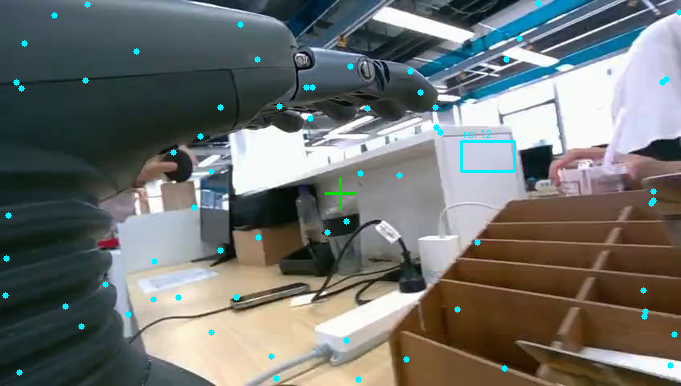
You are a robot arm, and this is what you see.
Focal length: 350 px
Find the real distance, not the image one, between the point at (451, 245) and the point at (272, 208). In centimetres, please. 74.1 centimeters
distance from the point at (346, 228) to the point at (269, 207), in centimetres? 41.1 centimeters
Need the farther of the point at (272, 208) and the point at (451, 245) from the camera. the point at (272, 208)
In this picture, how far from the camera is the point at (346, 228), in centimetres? 76.1 centimeters
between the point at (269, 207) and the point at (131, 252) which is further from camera the point at (131, 252)
